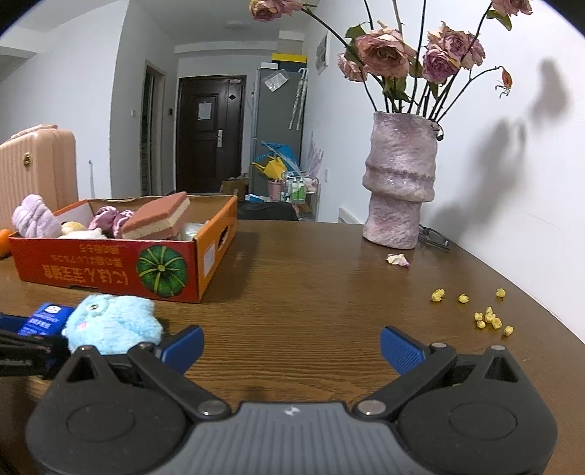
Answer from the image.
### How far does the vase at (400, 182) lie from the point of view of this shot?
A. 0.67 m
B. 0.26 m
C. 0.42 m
C

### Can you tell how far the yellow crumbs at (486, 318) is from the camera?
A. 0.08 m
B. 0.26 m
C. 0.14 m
B

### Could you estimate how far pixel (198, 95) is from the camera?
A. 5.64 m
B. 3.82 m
B

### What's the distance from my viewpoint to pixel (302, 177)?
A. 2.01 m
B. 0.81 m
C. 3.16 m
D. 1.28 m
A

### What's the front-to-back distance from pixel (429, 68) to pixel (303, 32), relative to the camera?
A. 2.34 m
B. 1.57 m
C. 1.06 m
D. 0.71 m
A

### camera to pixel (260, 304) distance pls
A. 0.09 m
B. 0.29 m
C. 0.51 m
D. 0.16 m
B

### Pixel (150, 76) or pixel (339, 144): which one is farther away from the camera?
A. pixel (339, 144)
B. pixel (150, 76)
B

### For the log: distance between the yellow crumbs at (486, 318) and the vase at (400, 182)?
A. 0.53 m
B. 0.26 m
B

